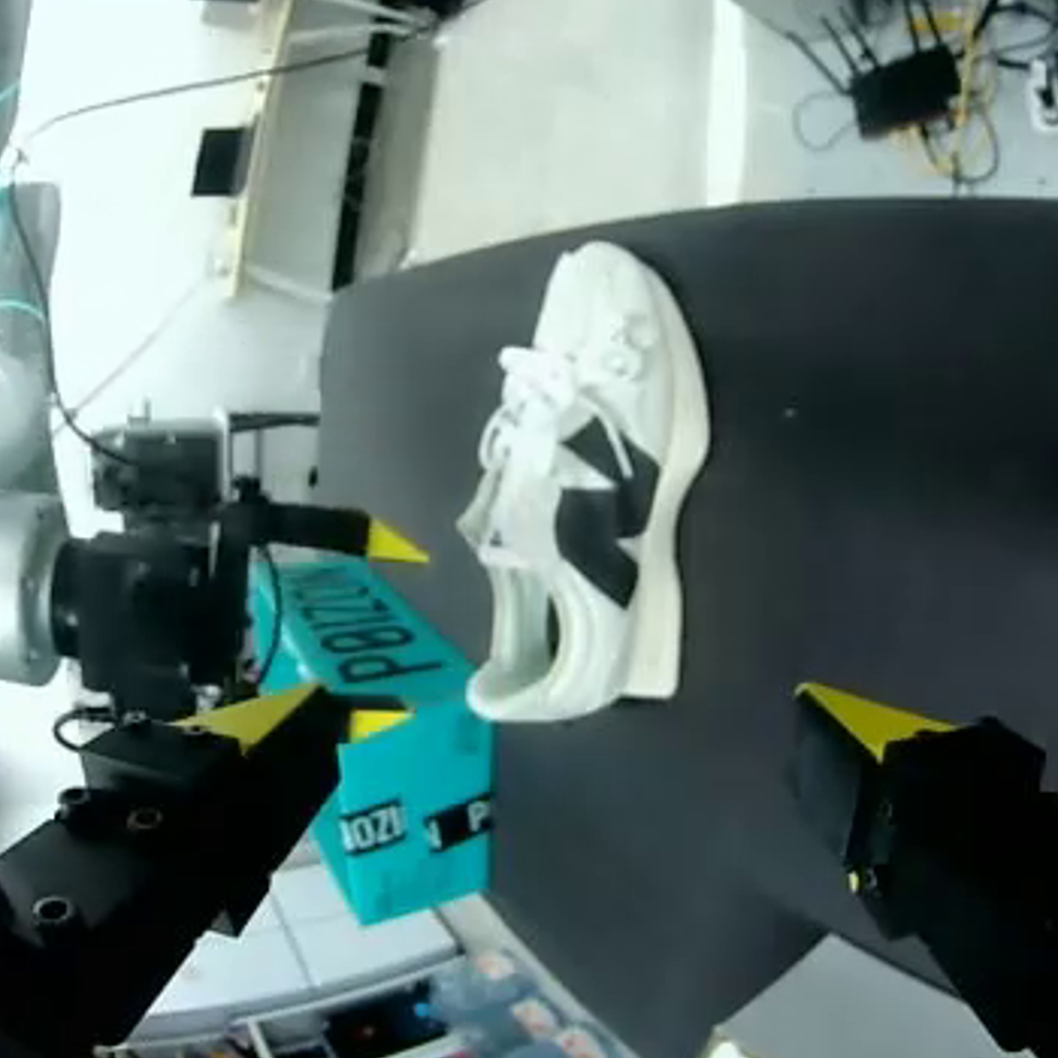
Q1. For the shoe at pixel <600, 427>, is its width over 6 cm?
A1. yes

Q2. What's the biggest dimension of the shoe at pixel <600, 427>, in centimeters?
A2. It's 28 cm long.

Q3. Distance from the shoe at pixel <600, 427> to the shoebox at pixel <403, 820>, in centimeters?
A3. ~43 cm

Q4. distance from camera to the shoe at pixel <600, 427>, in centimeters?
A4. Close to 35 cm.

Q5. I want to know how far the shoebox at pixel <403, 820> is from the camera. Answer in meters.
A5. I'd estimate 0.52 m.

